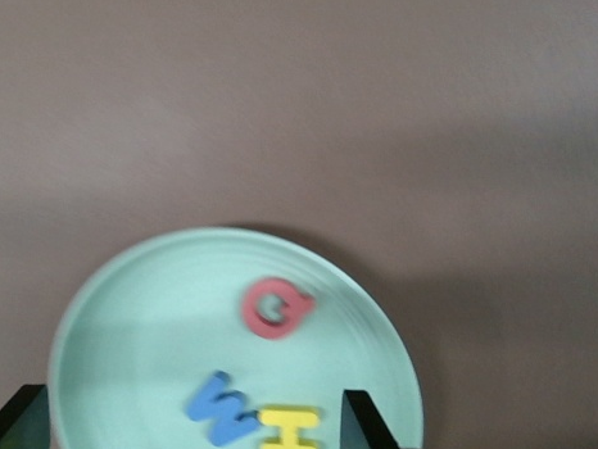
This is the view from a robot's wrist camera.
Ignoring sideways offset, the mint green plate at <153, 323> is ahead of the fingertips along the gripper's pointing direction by twelve centimetres.
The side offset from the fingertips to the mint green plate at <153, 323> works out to three centimetres to the left.
